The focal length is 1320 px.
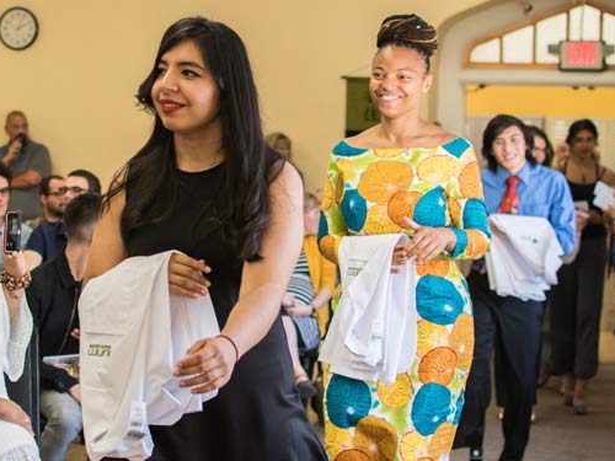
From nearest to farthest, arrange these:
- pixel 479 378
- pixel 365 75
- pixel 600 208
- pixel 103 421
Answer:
pixel 103 421, pixel 479 378, pixel 600 208, pixel 365 75

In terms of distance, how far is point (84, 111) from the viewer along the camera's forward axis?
1022cm

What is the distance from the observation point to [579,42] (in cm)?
989

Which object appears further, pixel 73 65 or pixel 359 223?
pixel 73 65

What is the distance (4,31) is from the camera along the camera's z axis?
1026 cm

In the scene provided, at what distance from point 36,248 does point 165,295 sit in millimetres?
3944

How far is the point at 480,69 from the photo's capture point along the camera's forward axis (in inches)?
395

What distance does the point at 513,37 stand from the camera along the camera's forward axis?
10047mm

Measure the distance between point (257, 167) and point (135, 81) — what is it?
8.07 m

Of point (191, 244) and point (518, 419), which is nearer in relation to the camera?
point (191, 244)

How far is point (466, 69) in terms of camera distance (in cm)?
1006

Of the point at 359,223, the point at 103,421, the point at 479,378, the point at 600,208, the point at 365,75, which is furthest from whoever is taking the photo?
the point at 365,75

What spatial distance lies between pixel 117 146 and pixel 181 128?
7.98m

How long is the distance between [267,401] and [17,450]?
1.02 meters

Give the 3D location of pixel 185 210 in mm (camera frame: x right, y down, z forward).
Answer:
(-218, -35, 2352)

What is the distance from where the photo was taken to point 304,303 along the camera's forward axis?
6441mm

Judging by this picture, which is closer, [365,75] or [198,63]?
[198,63]

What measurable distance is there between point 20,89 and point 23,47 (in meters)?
0.32

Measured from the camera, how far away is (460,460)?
6.14 meters

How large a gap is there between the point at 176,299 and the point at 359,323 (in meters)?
1.56

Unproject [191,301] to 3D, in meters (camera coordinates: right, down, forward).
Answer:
(-0.20, 0.12, 2.27)

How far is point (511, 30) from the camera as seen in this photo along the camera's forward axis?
395 inches

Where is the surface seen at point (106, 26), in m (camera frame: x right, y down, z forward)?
(-1.55, -1.57, 10.17)
